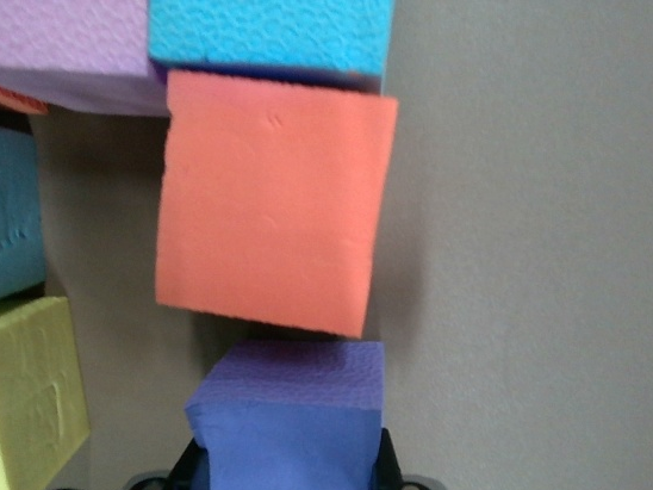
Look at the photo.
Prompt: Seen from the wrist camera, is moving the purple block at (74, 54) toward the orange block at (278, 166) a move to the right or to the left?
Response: right

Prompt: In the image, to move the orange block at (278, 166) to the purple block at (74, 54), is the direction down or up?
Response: up

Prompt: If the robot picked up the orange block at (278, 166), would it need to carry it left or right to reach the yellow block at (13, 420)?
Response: left

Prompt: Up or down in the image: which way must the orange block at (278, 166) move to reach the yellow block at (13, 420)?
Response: down

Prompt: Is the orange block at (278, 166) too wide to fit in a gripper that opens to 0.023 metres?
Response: yes

